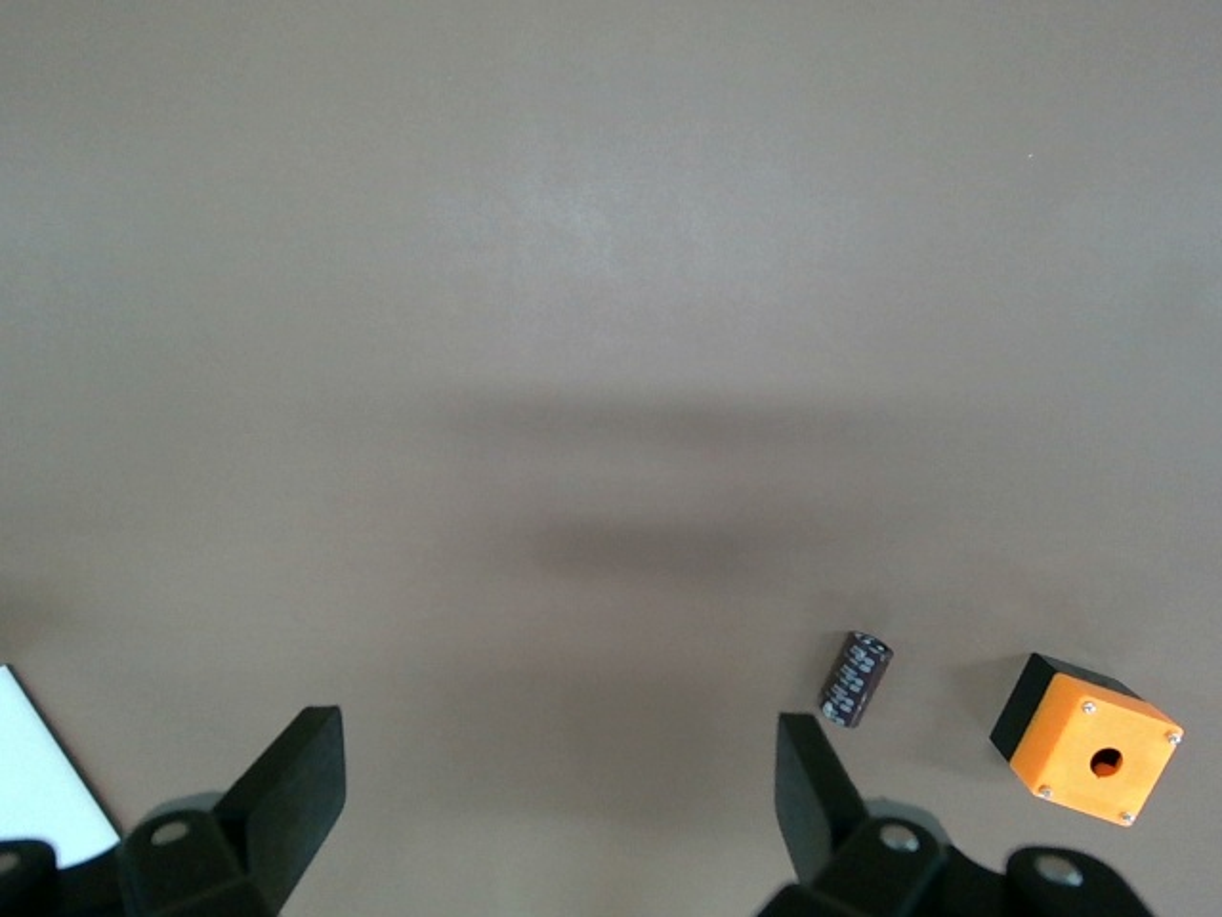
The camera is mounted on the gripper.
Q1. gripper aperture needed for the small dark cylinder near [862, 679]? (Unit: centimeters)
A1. 3.2 cm

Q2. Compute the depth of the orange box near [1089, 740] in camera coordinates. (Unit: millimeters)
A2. 480 mm

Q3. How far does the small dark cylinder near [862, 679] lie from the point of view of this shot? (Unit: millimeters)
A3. 510 mm

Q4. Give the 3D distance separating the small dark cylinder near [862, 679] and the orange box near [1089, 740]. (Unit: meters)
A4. 0.147 m

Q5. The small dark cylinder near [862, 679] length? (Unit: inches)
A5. 2.6 in

